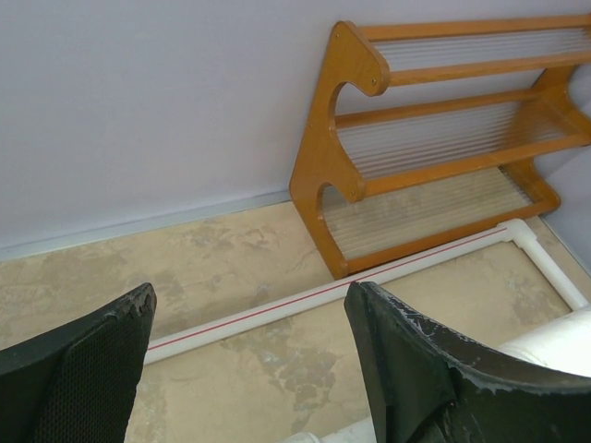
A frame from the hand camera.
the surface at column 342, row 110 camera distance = 57.0 cm
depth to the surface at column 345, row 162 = 50.1 cm
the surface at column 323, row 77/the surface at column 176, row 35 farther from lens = the surface at column 323, row 77
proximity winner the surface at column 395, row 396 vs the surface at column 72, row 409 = the surface at column 72, row 409
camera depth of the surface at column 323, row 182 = 56.2 cm
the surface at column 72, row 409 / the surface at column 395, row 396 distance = 8.3 cm
